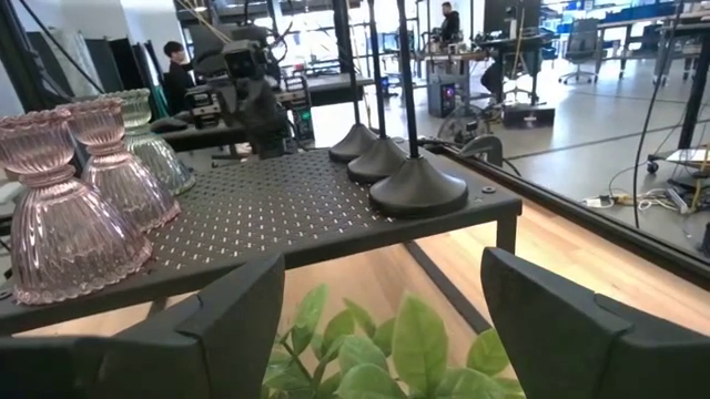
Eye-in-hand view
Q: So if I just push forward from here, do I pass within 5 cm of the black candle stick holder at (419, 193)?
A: yep
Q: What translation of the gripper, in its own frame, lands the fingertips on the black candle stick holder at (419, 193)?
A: 3.3 cm to the right / 2.1 cm down / 12.5 cm forward
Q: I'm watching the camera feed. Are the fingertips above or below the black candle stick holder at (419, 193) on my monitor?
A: below
